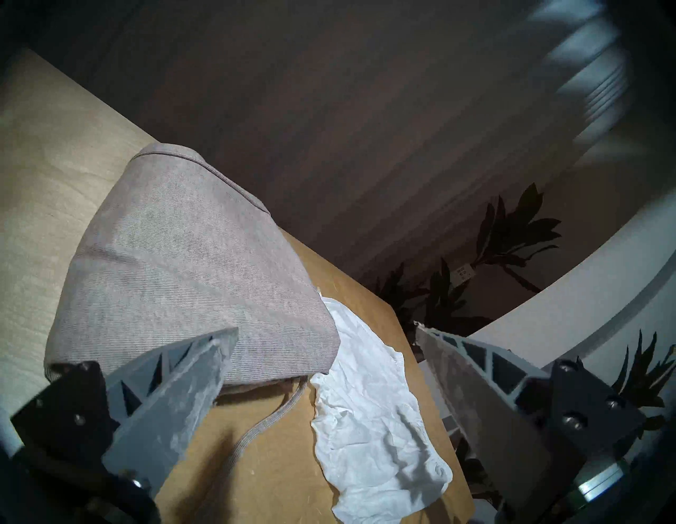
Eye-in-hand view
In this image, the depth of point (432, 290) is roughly 1.279 meters.
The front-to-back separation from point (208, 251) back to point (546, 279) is 0.882 meters.
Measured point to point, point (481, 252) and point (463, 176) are 0.394 meters apart.
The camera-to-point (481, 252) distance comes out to 1.257 meters.
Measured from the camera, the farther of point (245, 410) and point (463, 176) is point (463, 176).
